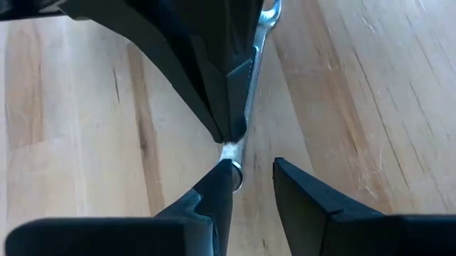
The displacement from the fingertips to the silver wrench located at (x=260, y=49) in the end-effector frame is 0 in to the right, 2 in up and 1 in forward.
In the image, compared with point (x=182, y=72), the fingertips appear lower.
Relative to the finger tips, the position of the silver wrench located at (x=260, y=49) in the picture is higher.
